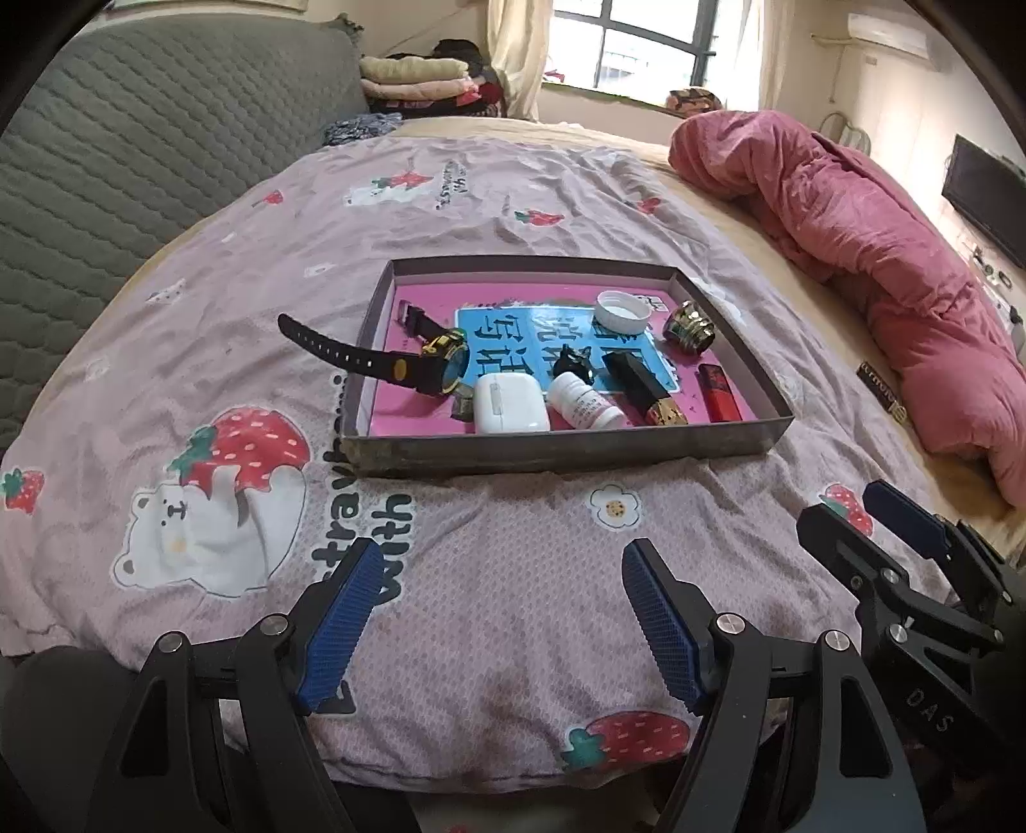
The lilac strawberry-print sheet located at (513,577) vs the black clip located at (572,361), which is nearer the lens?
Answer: lilac strawberry-print sheet
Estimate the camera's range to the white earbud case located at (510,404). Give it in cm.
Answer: 23.5
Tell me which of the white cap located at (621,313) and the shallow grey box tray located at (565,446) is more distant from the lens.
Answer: white cap
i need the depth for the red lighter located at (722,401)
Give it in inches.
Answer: 10.5
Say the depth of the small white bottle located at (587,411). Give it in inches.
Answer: 9.1
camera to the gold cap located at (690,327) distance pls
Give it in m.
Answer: 0.302
